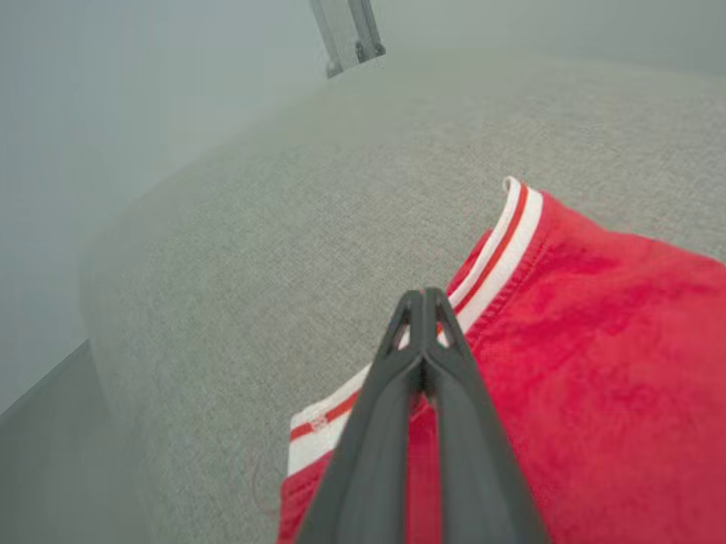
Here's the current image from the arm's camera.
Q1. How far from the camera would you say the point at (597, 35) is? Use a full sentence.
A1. The range from the camera to the point at (597, 35) is 50.1 centimetres.

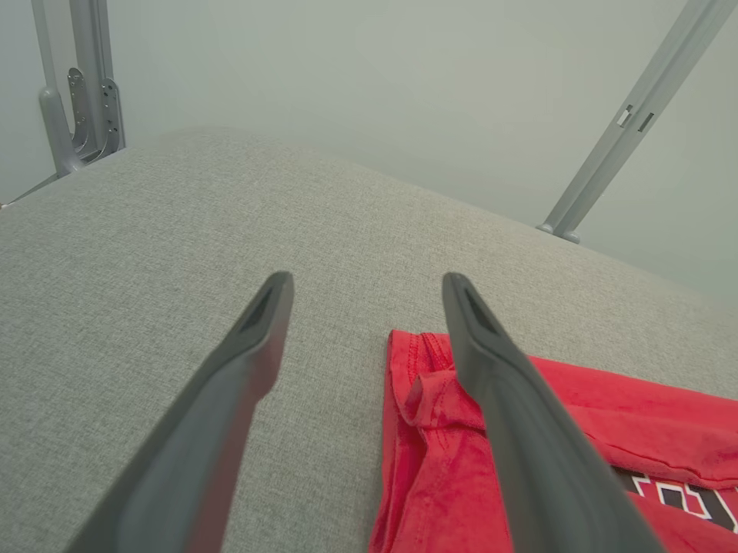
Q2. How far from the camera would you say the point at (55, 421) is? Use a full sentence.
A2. The range from the camera to the point at (55, 421) is 16.6 centimetres.

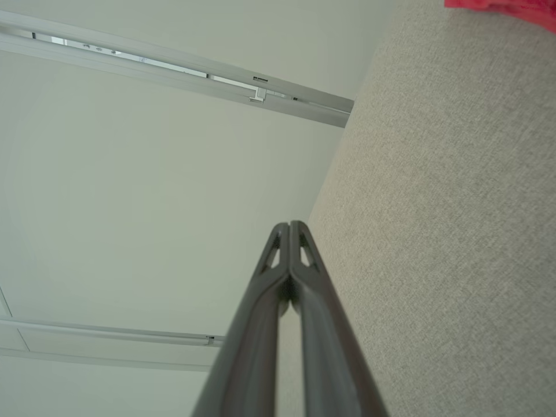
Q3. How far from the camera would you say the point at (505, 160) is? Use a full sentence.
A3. The range from the camera to the point at (505, 160) is 15.0 centimetres.

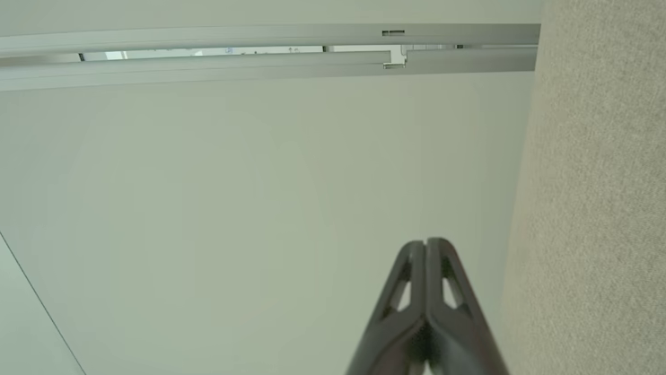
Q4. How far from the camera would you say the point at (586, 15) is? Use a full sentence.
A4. The range from the camera to the point at (586, 15) is 24.9 centimetres.

